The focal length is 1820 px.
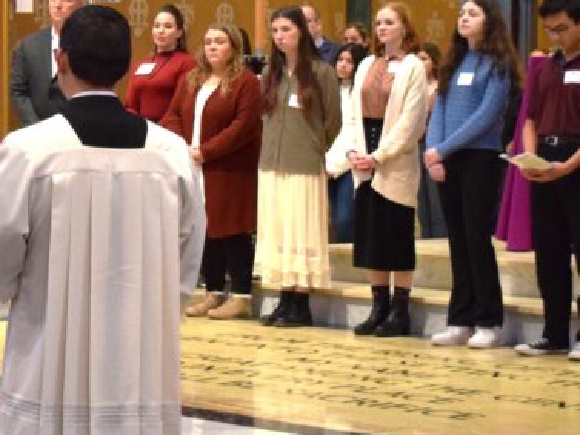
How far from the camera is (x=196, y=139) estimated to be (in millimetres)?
8689

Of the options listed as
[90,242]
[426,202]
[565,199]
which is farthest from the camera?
[426,202]

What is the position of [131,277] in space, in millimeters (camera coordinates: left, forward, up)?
(323, 3703, -122)

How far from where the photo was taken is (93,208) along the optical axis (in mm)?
3689

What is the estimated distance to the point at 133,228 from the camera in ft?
12.2

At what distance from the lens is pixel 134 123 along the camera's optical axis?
377cm

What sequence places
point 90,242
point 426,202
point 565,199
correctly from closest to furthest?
point 90,242 → point 565,199 → point 426,202

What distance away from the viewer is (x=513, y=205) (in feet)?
29.0

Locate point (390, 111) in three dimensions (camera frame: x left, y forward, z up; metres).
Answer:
(-0.45, 8.22, 0.48)

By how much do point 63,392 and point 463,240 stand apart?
445 centimetres

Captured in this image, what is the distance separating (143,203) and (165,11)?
5304 millimetres

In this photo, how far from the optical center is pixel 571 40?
758 cm

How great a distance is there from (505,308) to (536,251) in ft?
2.23

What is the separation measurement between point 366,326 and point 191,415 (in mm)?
2494

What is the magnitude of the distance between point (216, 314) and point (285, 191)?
86 cm

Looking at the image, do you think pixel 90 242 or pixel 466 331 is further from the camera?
pixel 466 331

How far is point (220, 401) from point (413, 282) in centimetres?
294

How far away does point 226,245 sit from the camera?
9.06 meters

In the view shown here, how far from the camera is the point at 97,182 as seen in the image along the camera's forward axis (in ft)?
12.1

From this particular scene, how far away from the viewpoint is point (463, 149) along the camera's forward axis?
7.90 m

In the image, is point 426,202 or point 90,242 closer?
point 90,242

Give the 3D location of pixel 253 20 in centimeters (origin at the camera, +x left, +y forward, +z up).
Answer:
(25, 1240, 134)
